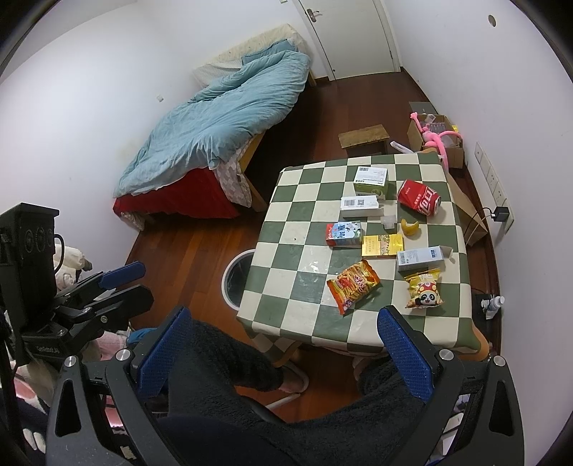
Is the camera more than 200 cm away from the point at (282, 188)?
No.
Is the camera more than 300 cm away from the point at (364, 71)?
No.
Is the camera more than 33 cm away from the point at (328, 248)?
Yes.
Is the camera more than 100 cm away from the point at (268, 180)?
Yes.
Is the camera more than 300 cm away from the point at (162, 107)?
No.
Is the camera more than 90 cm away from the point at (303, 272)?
No.
